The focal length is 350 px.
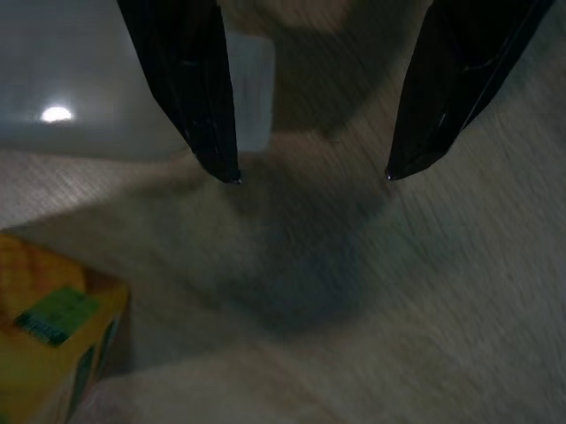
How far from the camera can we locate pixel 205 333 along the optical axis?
0.586 feet

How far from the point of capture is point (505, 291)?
164mm

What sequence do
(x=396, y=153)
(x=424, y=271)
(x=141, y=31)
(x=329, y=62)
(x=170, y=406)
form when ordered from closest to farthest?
(x=141, y=31), (x=396, y=153), (x=329, y=62), (x=424, y=271), (x=170, y=406)

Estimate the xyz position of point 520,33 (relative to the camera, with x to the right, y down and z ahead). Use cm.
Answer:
(4.2, -3.3, 6.3)

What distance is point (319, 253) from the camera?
6.42 inches

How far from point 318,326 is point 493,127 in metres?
0.12

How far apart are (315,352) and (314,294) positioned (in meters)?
0.03

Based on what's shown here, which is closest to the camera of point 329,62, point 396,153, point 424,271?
point 396,153

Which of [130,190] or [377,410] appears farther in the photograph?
[377,410]

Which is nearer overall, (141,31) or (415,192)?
(141,31)

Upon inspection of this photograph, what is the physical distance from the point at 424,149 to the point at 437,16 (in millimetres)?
29

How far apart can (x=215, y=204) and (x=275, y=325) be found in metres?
0.07

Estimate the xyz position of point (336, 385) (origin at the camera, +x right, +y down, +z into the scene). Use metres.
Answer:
(0.027, 0.086, 0.184)

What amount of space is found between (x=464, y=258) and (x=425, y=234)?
2.2 cm

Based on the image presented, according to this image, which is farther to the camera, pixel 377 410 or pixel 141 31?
pixel 377 410

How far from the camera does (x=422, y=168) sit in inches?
3.97

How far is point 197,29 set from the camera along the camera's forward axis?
6.9 cm

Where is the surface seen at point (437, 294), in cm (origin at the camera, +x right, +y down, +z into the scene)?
(7.1, 3.5, 16.5)

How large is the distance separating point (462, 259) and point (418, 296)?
26mm

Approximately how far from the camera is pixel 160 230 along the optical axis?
0.16 meters

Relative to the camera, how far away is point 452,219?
0.15 metres

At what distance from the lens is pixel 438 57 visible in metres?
0.08

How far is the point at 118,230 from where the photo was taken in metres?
0.17
